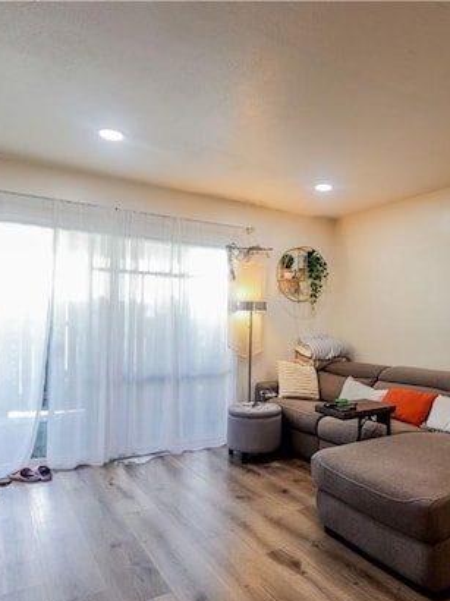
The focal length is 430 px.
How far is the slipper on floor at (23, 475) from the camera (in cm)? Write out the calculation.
Opposite edges: (9, 475), (40, 476)
True span ≈ 23.6 cm
Span in the image = √((40 - 9)² + (476 - 475)²) = 31 px
Distance = focal length · true span / span in the image = 430 · 23.6 / 31 = 327.4 cm
